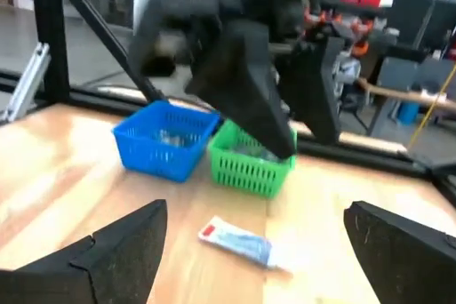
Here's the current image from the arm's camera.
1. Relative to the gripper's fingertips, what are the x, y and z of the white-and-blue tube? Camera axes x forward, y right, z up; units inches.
(7.3, -0.1, -2.5)
